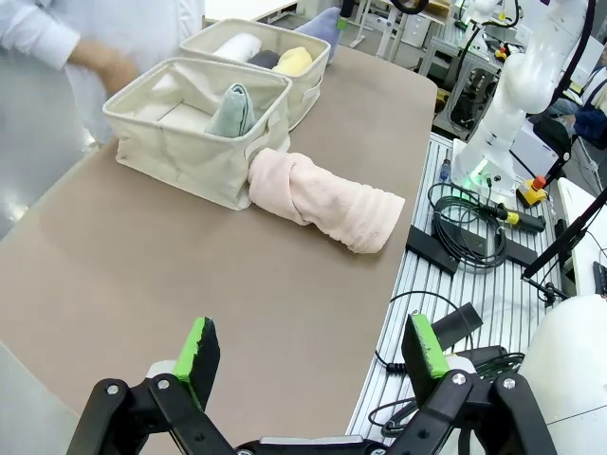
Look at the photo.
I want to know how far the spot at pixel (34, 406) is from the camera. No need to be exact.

Its depth is about 0.30 m.

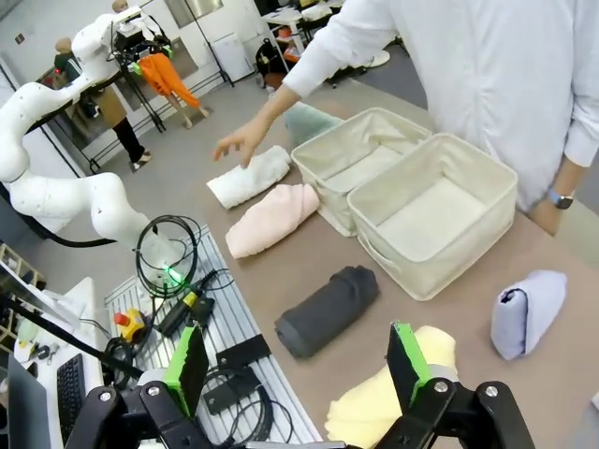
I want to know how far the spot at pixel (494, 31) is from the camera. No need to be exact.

Its depth is about 0.43 m.

